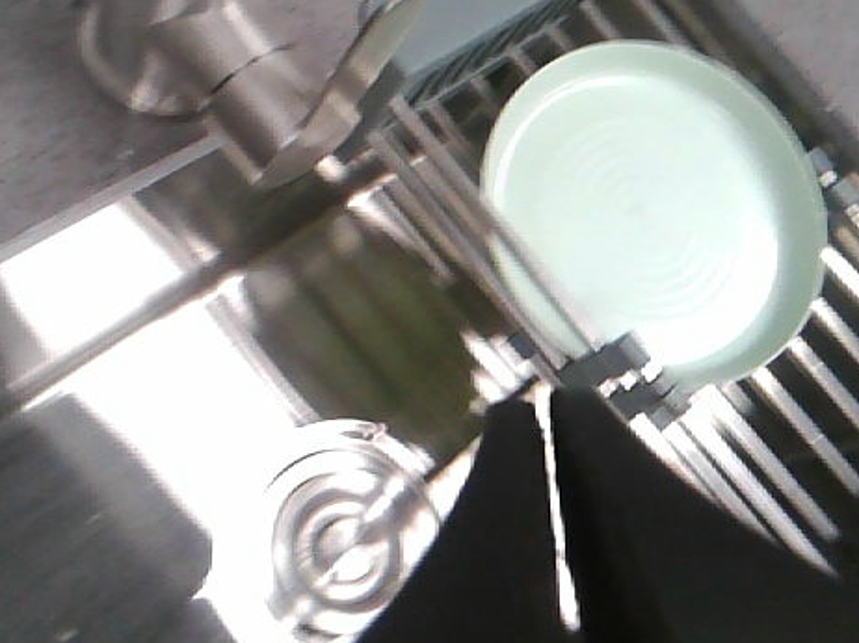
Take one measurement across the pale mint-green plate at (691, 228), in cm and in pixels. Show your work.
Physical span ≈ 17.7 cm
Endpoints: (552, 62), (786, 341)
Span in the image = sqrt((786 - 552)^2 + (341 - 62)^2) = 364 px
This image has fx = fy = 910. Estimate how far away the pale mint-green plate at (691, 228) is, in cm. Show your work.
Distance from the camera = focal length * physical span / span in the image = 910 * 17.7 / 364 = 44.2 cm
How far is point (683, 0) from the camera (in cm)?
49.0
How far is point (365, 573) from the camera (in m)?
0.50
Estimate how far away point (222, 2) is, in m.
0.27
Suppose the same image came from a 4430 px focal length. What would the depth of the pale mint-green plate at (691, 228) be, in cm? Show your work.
Distance from the camera = focal length * physical span / span in the image = 4430 * 17.7 / 364 = 215.4 cm
